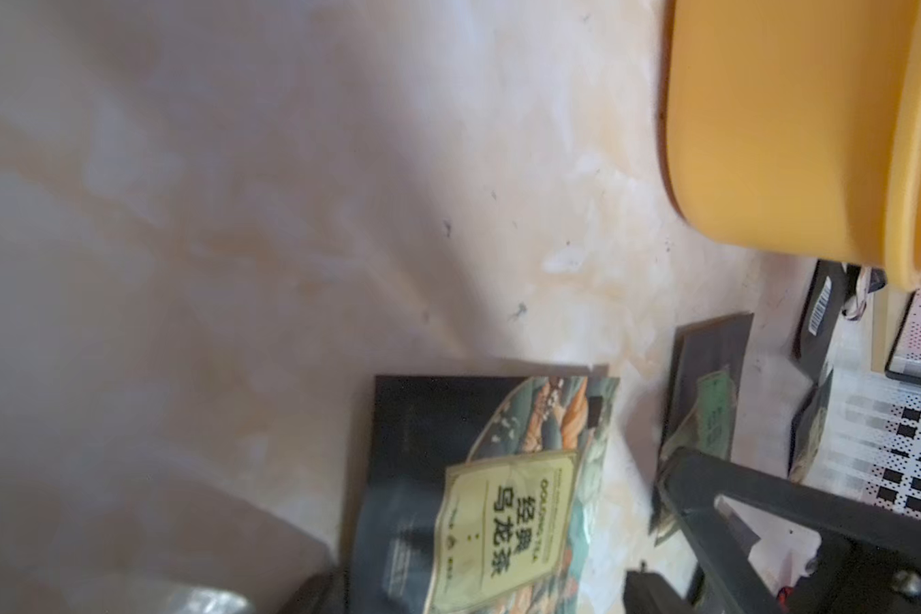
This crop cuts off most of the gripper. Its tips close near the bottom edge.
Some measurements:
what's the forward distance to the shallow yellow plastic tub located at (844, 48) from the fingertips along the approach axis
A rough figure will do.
About 5 cm

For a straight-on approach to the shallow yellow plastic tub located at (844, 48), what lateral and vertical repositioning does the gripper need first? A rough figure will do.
Right by 8 cm / up by 10 cm

